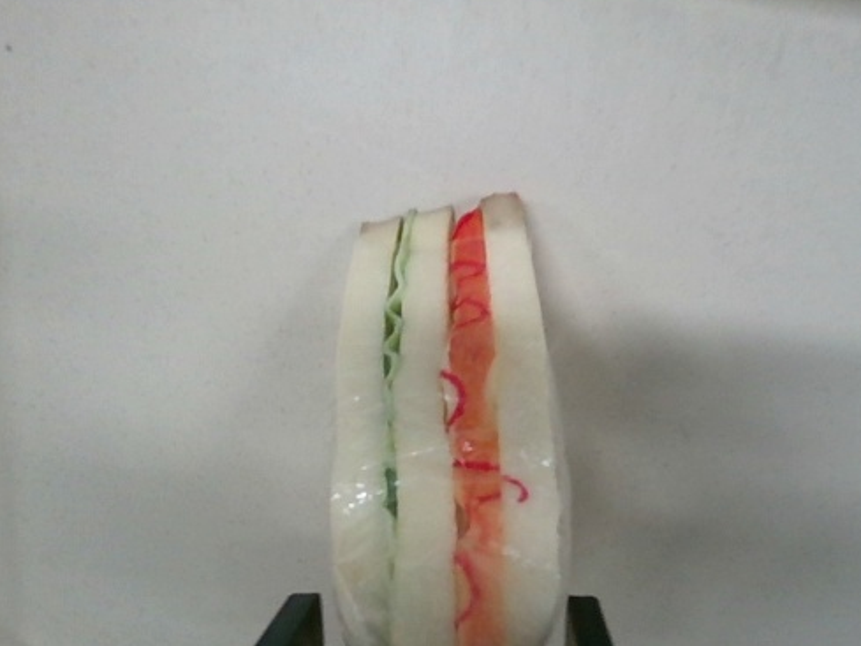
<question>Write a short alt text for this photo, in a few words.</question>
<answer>Sandwich on a pale surface</answer>
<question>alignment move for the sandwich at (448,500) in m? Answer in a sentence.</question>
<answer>Move 0.002 m right and 0.038 m up.</answer>
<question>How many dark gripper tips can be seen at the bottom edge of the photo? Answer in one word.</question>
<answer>Two</answer>
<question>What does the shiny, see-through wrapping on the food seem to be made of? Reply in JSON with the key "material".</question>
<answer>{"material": "clear plastic"}</answer>
